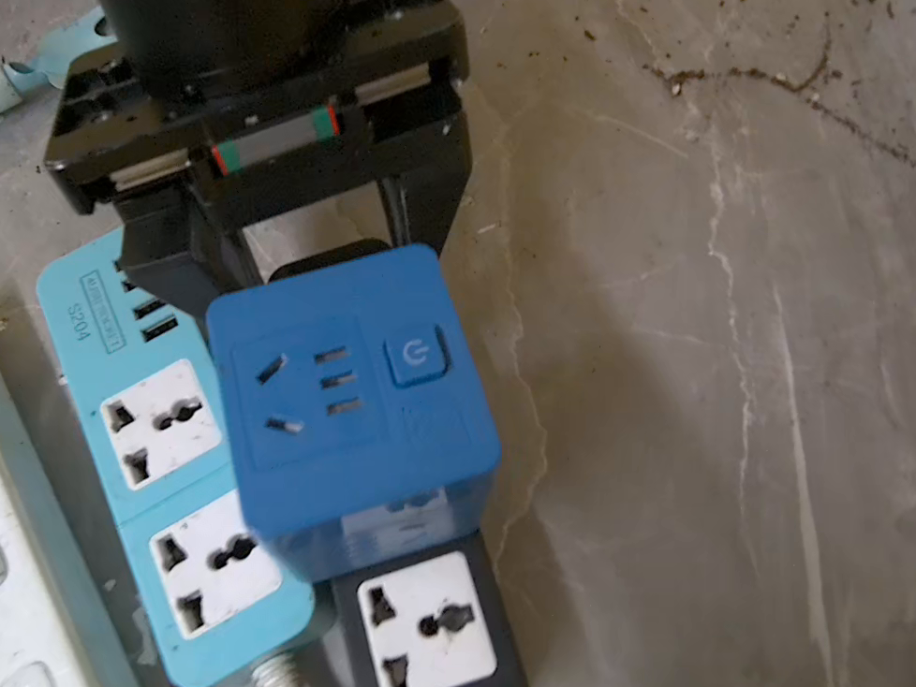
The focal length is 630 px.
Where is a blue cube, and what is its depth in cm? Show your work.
Pixel: (359, 422)
Edge pixels: (231, 450), (479, 379)
Span in the image = sqrt((479 - 231)^2 + (450 - 379)^2) = 258 px
Physical span ≈ 5.8 cm
Distance = focal length * physical span / span in the image = 630 * 5.8 / 258 = 14.2 cm
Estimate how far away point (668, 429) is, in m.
0.23
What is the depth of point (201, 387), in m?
0.21
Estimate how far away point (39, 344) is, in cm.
26.4
